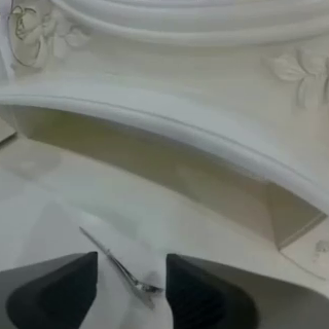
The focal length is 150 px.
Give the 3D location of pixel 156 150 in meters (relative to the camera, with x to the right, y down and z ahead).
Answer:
(-0.011, -0.020, 0.223)

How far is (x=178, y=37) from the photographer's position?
5.72 inches

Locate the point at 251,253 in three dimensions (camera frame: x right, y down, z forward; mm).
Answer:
(87, 82, 132)

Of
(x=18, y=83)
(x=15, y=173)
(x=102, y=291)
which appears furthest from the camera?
(x=18, y=83)

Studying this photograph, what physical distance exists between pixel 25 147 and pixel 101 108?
184mm

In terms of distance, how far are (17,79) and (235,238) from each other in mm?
432

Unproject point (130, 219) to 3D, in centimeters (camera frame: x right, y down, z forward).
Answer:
(-3.0, 5.2, 13.7)

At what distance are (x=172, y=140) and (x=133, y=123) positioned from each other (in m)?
0.029

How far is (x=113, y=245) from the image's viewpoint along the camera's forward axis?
0.115 metres

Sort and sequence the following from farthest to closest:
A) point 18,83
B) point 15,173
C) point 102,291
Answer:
point 18,83 > point 15,173 > point 102,291

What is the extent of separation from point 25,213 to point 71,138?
0.138 m

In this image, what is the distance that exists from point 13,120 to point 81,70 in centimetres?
14.0

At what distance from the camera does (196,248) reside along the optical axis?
12.8 cm

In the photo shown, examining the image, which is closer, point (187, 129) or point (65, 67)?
point (187, 129)

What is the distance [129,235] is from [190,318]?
0.081 m

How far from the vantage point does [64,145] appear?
19.8 centimetres

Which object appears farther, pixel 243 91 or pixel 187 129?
pixel 243 91

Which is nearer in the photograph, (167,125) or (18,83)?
(167,125)

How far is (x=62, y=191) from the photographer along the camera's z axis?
14.2 centimetres

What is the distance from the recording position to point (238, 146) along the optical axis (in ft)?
0.305

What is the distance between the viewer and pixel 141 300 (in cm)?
8.9

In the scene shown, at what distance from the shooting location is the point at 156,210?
15.0 centimetres

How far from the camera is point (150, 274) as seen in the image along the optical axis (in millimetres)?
105
